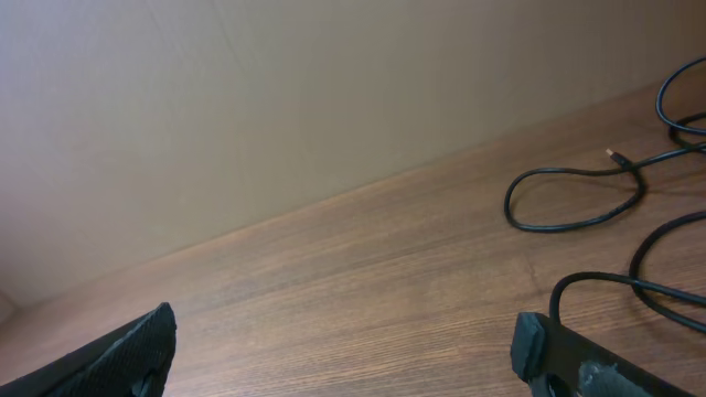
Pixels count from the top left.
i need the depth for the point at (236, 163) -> Depth: 25.5 inches.
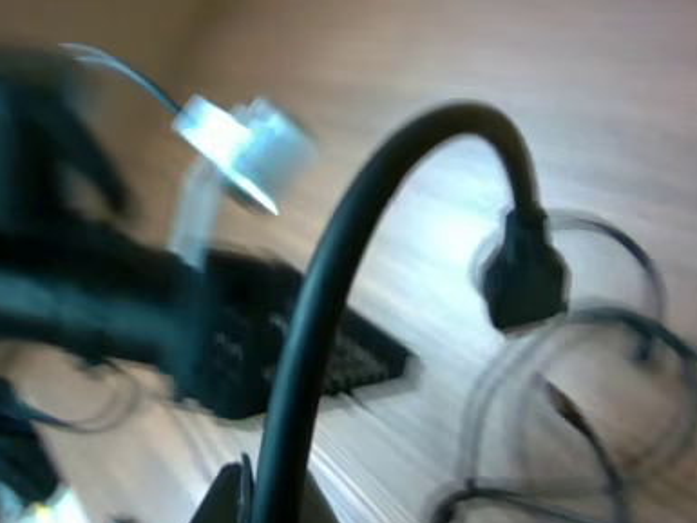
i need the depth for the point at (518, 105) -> Depth: 19.8 inches.
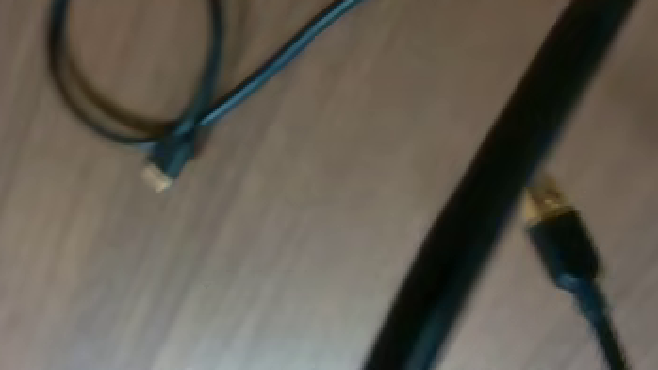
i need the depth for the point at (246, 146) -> Depth: 10.0 inches.
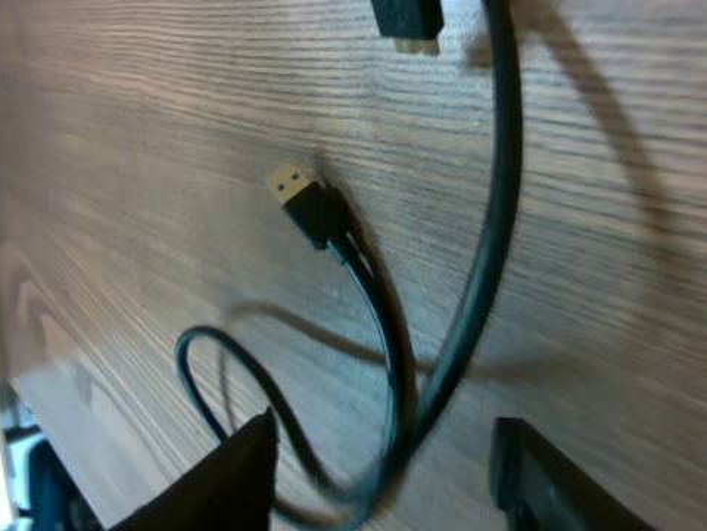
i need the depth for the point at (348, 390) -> Depth: 7.0 inches.
